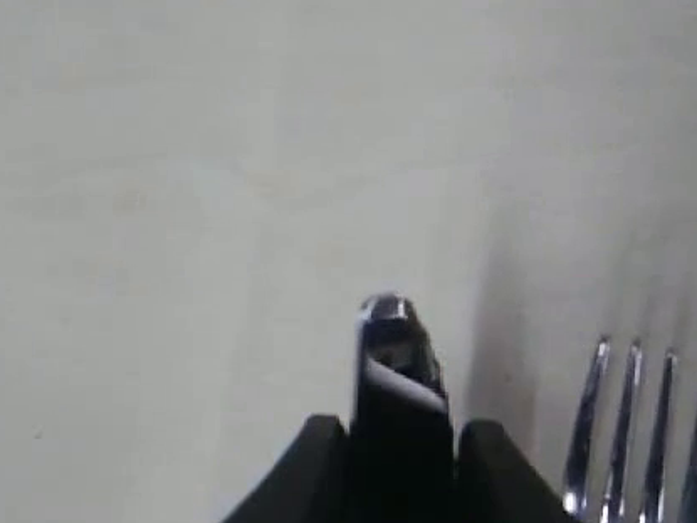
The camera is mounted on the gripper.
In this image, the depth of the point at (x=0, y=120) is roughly 20.5 cm.
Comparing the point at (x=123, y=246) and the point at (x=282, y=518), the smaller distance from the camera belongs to the point at (x=282, y=518).
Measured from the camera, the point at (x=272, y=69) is 18.2 cm away.
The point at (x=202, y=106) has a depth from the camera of 18.8 cm.
